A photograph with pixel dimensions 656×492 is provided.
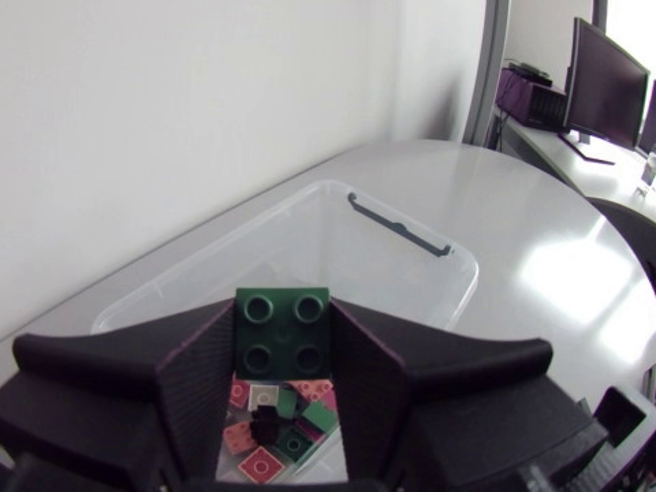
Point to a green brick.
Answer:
(284, 332)

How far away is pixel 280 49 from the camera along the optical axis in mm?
465

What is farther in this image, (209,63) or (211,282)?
(209,63)

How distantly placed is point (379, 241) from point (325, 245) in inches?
2.78

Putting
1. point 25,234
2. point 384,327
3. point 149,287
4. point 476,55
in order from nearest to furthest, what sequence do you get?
point 384,327, point 149,287, point 25,234, point 476,55

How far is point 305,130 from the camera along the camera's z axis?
62.8 cm

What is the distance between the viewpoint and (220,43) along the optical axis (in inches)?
14.83

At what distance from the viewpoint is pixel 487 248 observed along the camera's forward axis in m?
0.528

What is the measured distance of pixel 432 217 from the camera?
0.582 meters

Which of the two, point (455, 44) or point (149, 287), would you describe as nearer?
point (149, 287)

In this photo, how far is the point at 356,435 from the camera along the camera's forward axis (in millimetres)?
78

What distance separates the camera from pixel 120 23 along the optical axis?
0.816ft

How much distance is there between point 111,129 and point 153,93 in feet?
0.260

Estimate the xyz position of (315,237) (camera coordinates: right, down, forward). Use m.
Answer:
(-0.015, -0.010, 0.351)

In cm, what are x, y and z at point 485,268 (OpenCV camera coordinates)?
(27.6, 4.3, 49.1)

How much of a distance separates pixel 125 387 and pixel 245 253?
238 millimetres

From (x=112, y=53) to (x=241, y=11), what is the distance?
213mm

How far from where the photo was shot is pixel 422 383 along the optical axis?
1.97 inches
